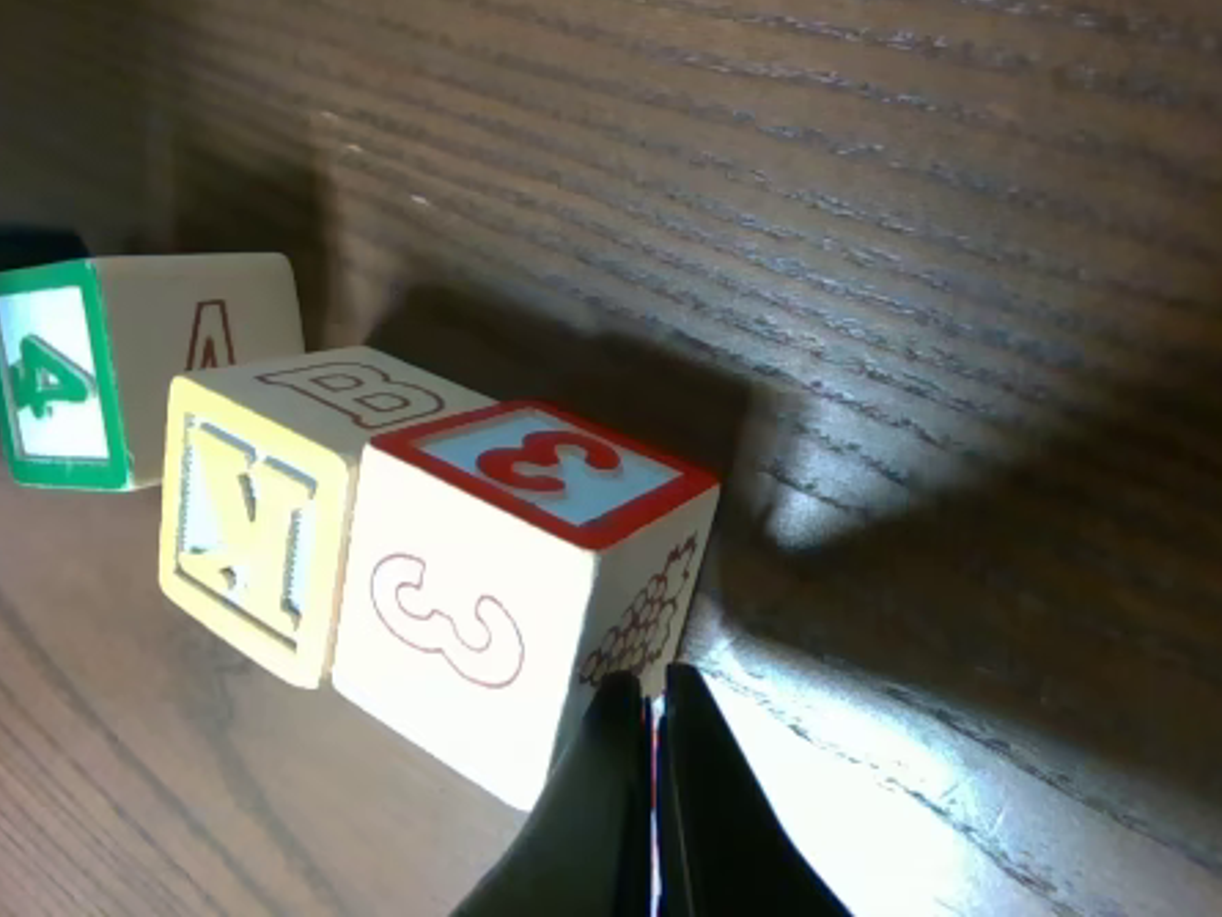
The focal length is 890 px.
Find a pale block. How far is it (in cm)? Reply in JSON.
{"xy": [275, 421], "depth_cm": 9.6}
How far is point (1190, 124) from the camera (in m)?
0.08
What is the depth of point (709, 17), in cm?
9.7
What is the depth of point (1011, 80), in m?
0.08
